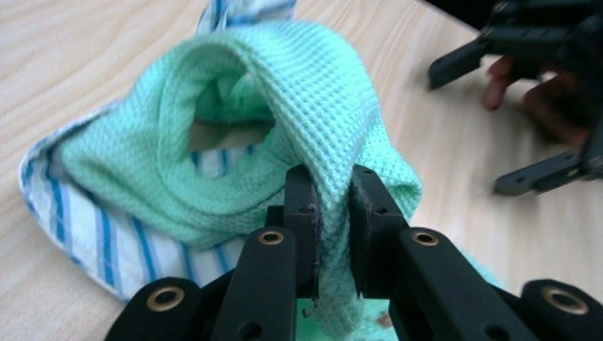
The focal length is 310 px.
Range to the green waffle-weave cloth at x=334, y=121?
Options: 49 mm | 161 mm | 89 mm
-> 89 mm
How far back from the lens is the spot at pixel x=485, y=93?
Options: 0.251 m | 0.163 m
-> 0.251 m
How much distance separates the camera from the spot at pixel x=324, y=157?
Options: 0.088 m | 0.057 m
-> 0.088 m
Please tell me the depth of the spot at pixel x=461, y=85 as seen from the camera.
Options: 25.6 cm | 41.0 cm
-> 25.6 cm
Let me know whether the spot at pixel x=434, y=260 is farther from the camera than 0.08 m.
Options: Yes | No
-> No
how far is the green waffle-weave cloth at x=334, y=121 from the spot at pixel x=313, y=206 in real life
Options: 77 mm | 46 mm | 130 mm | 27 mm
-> 27 mm
